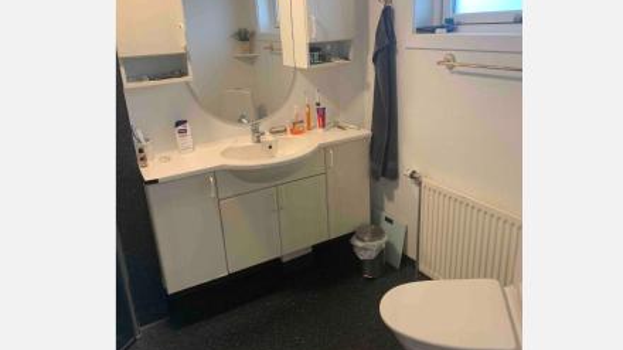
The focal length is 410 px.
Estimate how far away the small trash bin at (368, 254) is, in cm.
240.2
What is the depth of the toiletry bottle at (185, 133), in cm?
210.2
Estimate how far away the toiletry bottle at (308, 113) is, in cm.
250.8
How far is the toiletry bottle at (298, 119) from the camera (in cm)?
246.5
